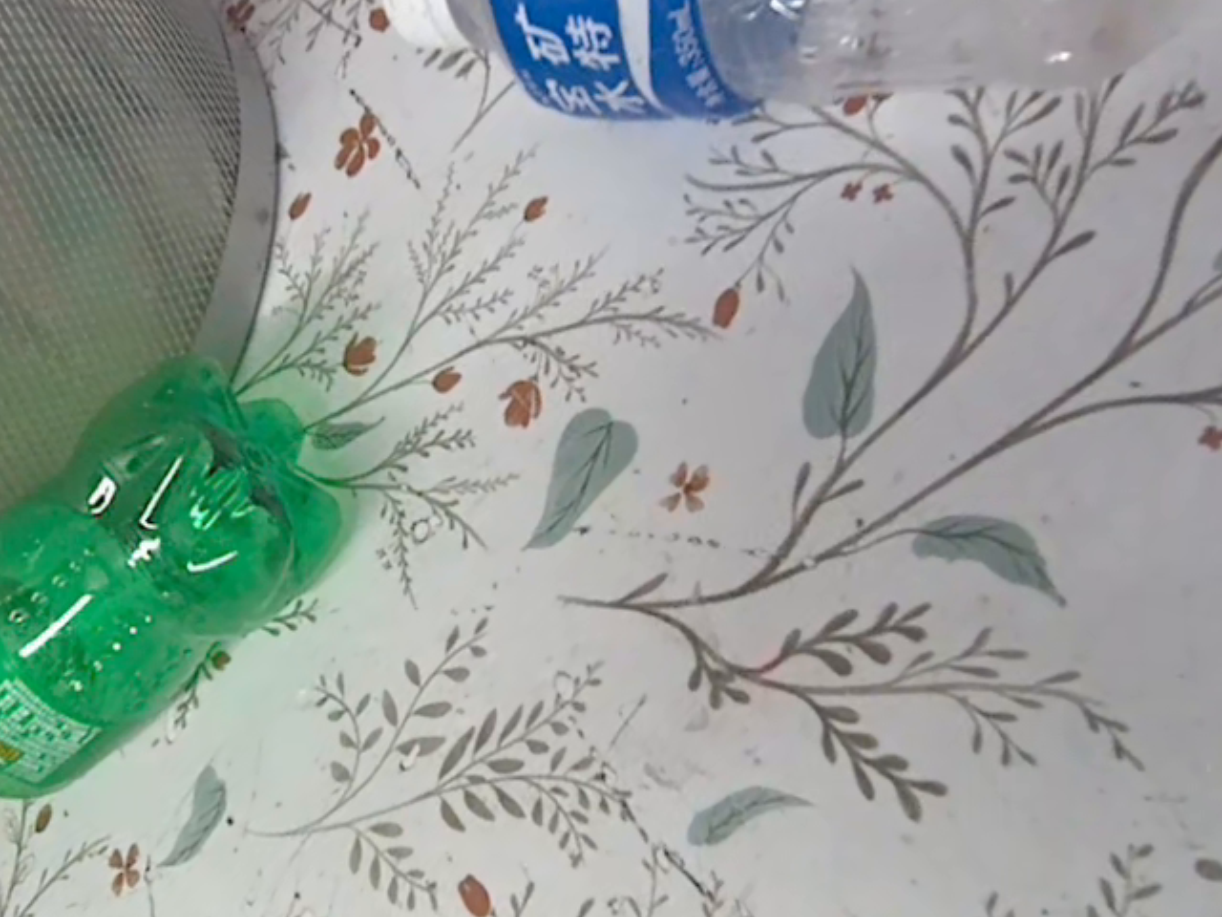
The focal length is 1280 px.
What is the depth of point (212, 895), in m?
0.323
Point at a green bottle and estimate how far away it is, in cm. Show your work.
Pixel: (102, 593)
Edge pixels: (4, 519), (164, 709)
Apparent size = sqrt((164 - 4)^2 + (709 - 519)^2) = 248 px
True size: about 5.7 cm
Depth = focal length * true size / apparent size = 1280 * 5.7 / 248 = 29.4 cm
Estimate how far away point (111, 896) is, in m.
0.344
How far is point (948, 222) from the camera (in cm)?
25.2
